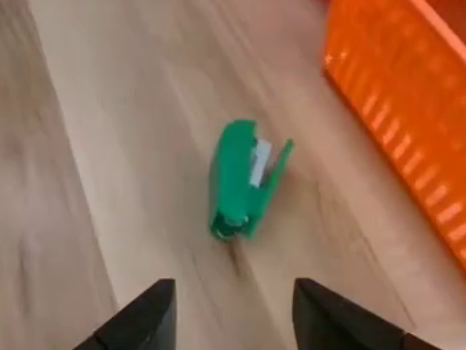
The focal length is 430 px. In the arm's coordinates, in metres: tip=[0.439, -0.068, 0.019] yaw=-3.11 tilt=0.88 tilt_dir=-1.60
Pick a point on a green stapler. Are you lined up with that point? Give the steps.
Green stapler: pixel (244, 180)
Spot straight below the gripper: (228, 323)
Gap right in the picture ≈ 0.004 m
Gap up in the picture ≈ 0.042 m
Picture right, in the arm's axes = (cos(yaw), sin(yaw)) = (cos(-3.11), sin(-3.11)) = (-1.000, -0.032)
Picture up, in the arm's axes = (-sin(yaw), cos(yaw)) = (0.032, -1.000)
Move = gap right × picture right + gap up × picture up = 0.004 × (-1.000, -0.032) + 0.042 × (0.032, -1.000) = (-0.003, -0.042) m
Goal = tip + move = (0.439, -0.068) + (-0.003, -0.042) = (0.436, -0.110) m
Length of the move = √((-0.003)² + (-0.042)²) = 0.042 m
Lined up (within 0.02 m)? 0.042 ≥ 0.02, so no
